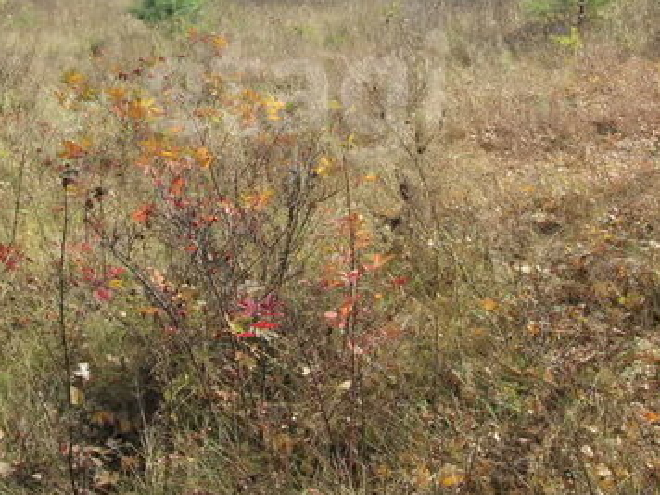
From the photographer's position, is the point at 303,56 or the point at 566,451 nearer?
the point at 566,451

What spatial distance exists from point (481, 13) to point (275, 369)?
11965 mm

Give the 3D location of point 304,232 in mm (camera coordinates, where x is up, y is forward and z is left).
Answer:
(84, 4239, 128)

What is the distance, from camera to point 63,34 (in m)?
11.4

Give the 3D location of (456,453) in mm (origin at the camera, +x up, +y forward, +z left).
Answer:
(-759, 3275, -471)

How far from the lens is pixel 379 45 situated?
11.5 metres

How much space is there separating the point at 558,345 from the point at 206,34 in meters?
7.98

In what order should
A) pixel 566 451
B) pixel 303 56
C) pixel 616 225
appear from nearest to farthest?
pixel 566 451 < pixel 616 225 < pixel 303 56

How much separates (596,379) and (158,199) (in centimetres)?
238

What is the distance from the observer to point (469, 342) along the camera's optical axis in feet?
13.0

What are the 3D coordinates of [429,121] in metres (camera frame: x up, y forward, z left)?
(1.13, 7.46, -0.87)

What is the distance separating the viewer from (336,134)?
7.13m

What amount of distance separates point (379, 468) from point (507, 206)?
2771 millimetres

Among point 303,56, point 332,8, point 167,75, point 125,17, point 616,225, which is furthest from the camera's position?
point 332,8

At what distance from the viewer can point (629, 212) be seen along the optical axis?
526 centimetres

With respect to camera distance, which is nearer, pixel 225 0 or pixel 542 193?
pixel 542 193

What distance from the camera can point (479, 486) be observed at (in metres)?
3.13

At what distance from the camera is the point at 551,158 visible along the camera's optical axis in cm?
652

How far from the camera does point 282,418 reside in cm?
345

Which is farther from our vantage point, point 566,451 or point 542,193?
point 542,193

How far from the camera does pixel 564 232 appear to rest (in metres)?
5.10

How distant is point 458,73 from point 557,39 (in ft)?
6.32

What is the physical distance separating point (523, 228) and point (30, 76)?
235 inches
